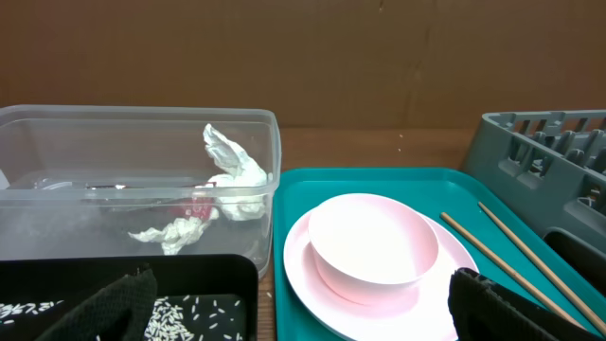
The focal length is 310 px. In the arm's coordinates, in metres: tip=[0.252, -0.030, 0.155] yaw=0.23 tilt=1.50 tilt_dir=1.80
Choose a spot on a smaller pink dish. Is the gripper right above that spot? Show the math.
Smaller pink dish: at (375, 246)
Where the gripper would land: below the picture
Gap right in the picture ≈ 0.084 m
Gap up in the picture ≈ 0.168 m
Picture right, in the arm's axes = (cos(yaw), sin(yaw)) = (cos(0.23), sin(0.23)) = (0.974, 0.228)
Picture up, in the arm's axes = (-sin(yaw), cos(yaw)) = (-0.228, 0.974)
Move = gap right * picture right + gap up * picture up = 0.084 * (0.974, 0.228) + 0.168 * (-0.228, 0.974) = (0.044, 0.183) m
Goal = tip + move = (0.252, -0.030) + (0.044, 0.183) = (0.296, 0.153) m
Distance to move = sqrt(0.044^2 + 0.183^2) = 0.188 m
Lined up (within 0.02 m)? 0.188 >= 0.02, so no
